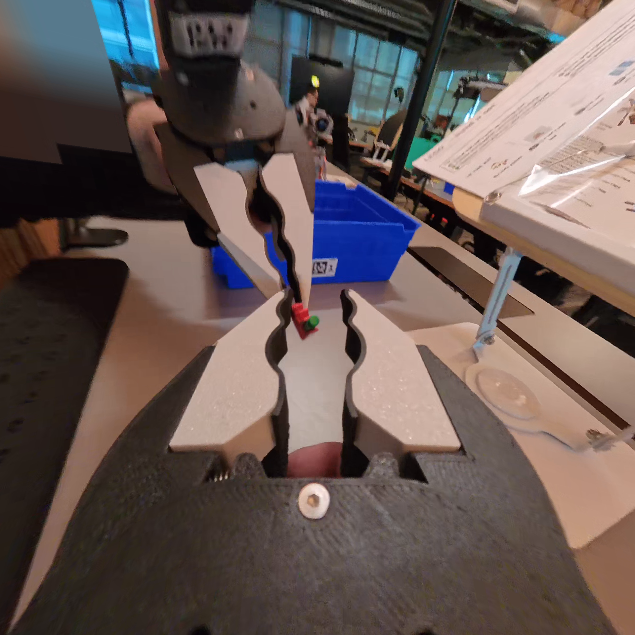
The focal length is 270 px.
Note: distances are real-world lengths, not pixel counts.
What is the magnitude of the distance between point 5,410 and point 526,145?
1.604 ft

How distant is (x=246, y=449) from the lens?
2.58 inches

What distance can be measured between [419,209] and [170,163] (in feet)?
11.026

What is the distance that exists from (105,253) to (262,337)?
420 millimetres

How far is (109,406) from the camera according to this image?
0.716ft

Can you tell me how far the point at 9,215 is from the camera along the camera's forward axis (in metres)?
0.249

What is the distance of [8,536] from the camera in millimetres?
143

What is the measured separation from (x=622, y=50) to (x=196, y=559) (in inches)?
18.63

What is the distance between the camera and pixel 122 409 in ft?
0.716

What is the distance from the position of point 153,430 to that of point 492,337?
0.370 metres

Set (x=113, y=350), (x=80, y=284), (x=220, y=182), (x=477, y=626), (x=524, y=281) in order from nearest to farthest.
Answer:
1. (x=477, y=626)
2. (x=220, y=182)
3. (x=113, y=350)
4. (x=80, y=284)
5. (x=524, y=281)

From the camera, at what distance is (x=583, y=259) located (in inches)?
7.01

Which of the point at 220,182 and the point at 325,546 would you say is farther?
the point at 220,182

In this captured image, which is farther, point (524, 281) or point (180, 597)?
point (524, 281)

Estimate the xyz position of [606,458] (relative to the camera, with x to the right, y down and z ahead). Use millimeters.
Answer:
(270, 132, 249)

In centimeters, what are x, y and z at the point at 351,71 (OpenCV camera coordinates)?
(61.4, -449.5, 487.7)

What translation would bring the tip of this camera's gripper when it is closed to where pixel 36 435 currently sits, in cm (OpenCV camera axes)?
(-18.9, 9.4, 2.6)

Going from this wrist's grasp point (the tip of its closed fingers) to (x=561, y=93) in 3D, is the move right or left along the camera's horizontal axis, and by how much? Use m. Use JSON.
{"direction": "right", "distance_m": 0.246}

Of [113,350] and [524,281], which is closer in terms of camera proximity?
[113,350]

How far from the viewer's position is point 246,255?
159 millimetres

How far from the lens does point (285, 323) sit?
0.393 ft

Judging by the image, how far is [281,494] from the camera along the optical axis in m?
0.050

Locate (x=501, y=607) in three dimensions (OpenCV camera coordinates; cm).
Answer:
(2.6, 4.2, 3.8)

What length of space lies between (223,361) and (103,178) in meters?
0.257

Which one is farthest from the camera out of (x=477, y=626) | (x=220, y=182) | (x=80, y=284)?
(x=80, y=284)

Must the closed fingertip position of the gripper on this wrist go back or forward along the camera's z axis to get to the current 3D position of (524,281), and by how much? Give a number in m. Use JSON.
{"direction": "forward", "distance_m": 1.697}

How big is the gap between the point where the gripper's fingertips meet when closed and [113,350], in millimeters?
233
